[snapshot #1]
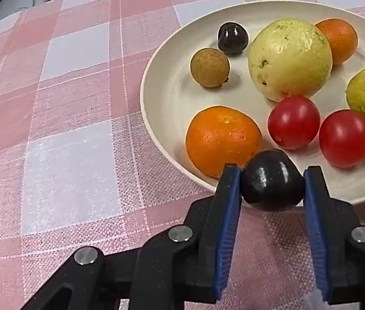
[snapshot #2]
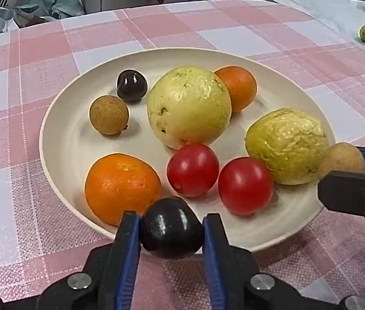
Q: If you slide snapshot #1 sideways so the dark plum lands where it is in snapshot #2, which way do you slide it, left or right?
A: left
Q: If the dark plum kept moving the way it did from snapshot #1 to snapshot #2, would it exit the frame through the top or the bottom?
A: the bottom
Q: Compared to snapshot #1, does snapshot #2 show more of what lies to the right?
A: yes
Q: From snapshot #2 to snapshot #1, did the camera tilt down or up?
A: down
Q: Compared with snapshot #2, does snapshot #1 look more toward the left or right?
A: left
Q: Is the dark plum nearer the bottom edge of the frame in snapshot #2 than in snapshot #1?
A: yes
